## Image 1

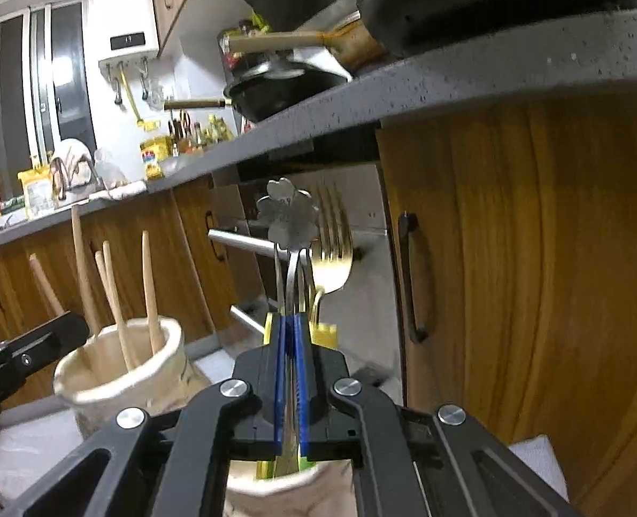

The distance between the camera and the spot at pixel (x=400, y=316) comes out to 38.9 centimeters.
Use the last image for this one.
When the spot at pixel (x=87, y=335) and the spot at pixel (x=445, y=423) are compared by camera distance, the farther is the spot at pixel (x=87, y=335).
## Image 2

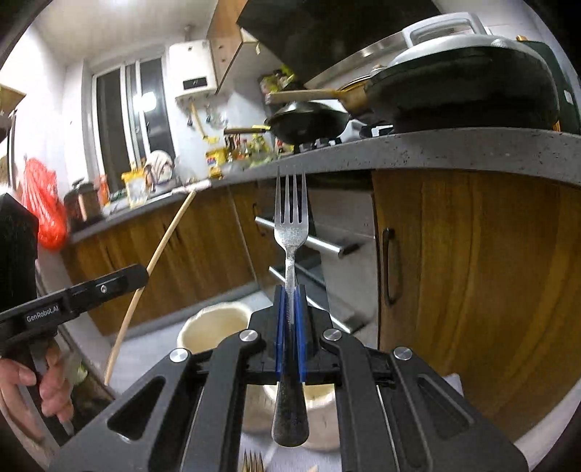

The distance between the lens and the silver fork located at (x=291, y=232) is 16.1 centimeters.
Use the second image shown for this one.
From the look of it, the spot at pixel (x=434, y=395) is 4.6 centimeters from the camera.
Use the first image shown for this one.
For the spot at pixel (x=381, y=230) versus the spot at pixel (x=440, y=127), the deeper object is the spot at pixel (x=381, y=230).
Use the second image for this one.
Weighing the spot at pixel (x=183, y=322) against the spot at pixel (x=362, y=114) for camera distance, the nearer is the spot at pixel (x=362, y=114).
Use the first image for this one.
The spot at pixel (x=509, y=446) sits 28.7 centimeters from the camera.
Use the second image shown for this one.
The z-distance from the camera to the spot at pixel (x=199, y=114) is 149.7 centimeters.
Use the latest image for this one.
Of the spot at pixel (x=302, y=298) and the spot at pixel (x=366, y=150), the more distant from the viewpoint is the spot at pixel (x=366, y=150).
